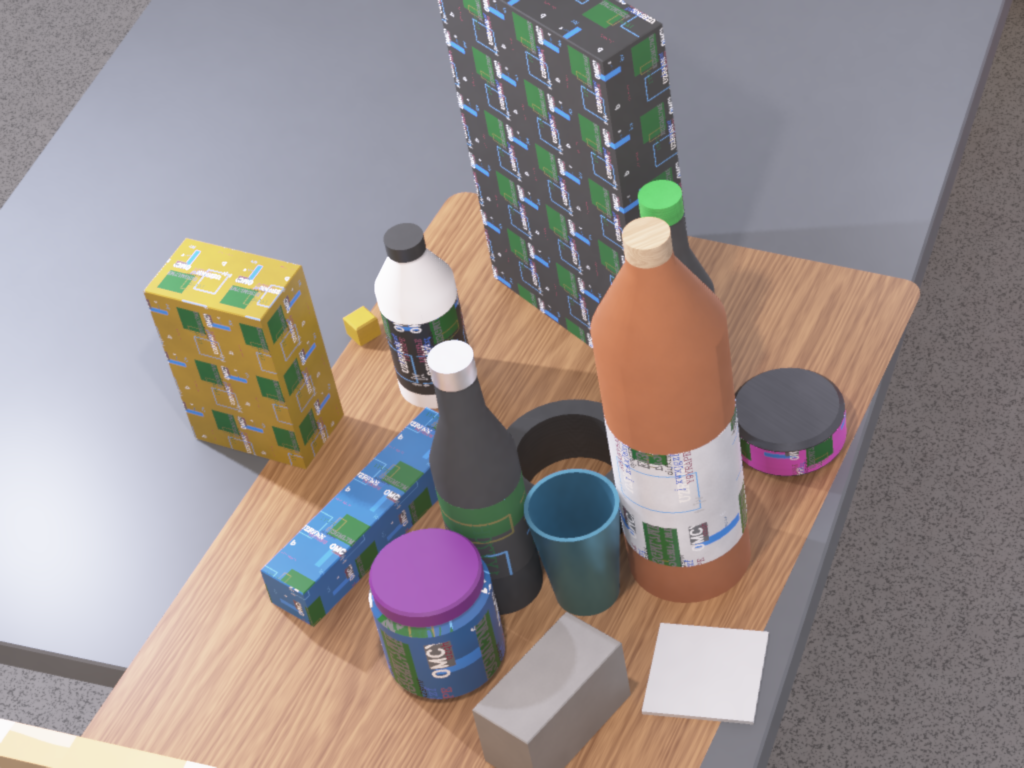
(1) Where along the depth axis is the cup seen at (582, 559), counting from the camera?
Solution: Approximately 5.0 feet.
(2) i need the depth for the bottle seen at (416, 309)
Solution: Approximately 5.5 feet.
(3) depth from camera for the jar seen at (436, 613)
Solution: Approximately 4.9 feet.
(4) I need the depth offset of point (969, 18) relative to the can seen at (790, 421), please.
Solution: Approximately 1.2 feet.
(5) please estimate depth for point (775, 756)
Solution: Approximately 7.4 feet.
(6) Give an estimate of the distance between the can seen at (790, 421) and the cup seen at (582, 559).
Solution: Approximately 0.7 feet.
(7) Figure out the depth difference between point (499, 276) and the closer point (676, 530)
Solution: Approximately 1.0 feet.
